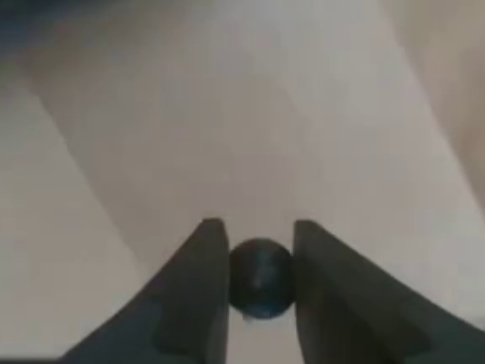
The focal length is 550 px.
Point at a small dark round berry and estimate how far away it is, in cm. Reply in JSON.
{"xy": [261, 300], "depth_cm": 9.8}
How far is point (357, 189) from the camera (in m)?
0.15
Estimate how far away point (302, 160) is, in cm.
15.1
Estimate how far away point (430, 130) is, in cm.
15.0
